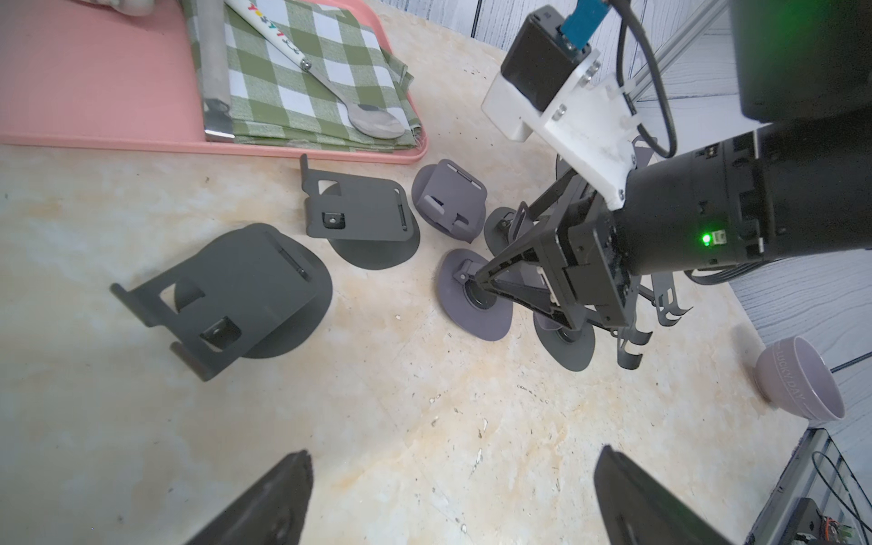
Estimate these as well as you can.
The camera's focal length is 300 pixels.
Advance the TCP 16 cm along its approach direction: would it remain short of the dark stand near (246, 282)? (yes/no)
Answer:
No
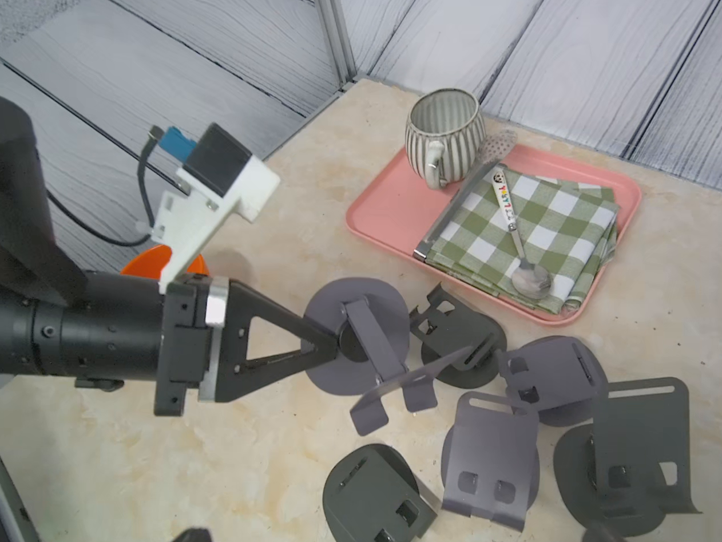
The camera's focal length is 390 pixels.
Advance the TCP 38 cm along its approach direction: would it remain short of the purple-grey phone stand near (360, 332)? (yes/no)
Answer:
No
